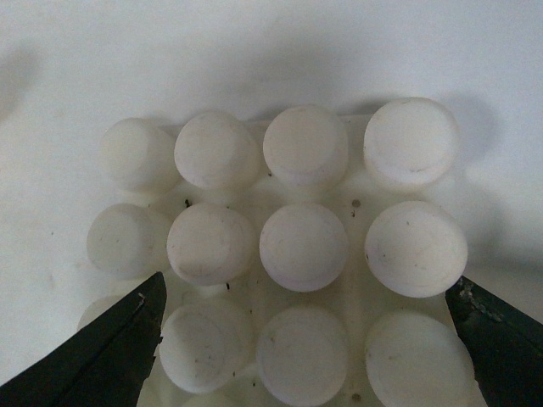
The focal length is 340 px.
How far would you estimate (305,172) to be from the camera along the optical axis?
0.319 ft

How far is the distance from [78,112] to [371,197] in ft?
0.463

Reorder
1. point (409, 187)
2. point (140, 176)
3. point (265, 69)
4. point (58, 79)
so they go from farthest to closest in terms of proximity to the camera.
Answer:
point (58, 79) → point (265, 69) → point (140, 176) → point (409, 187)

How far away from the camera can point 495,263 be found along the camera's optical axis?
0.347 ft

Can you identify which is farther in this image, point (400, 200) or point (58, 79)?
point (58, 79)

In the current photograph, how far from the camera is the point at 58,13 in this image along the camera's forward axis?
17.0cm

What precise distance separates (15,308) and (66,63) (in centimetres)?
11.9

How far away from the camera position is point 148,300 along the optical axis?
87mm

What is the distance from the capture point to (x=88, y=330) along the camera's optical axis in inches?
2.90

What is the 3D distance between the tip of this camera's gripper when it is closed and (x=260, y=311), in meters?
0.020

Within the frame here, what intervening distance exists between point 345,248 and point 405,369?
0.033 meters

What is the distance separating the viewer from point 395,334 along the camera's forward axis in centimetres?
8.7

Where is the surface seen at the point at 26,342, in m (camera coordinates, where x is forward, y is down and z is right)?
(0.150, 0.060, -0.110)

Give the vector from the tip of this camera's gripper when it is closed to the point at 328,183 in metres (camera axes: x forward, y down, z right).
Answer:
(0.002, -0.030, 0.009)

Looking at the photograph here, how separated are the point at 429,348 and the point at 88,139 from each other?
0.522 feet

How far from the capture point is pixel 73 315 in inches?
5.70

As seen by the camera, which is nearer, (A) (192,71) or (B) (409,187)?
(B) (409,187)

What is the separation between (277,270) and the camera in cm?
9.5

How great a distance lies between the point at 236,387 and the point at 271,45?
12.8cm

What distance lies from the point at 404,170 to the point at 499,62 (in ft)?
0.196

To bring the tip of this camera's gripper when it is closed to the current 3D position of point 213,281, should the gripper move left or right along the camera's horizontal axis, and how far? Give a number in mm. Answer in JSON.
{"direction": "left", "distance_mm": 25}

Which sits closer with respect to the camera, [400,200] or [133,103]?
[400,200]

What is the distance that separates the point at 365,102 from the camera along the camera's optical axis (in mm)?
122

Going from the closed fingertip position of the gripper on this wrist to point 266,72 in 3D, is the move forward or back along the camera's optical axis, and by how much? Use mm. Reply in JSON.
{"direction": "forward", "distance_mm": 35}

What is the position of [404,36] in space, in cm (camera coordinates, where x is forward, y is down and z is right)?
(12.1, -6.2, 4.8)

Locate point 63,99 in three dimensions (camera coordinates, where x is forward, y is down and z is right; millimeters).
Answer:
(163, -53, -102)

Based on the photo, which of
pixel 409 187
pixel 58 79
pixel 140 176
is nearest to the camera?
pixel 409 187
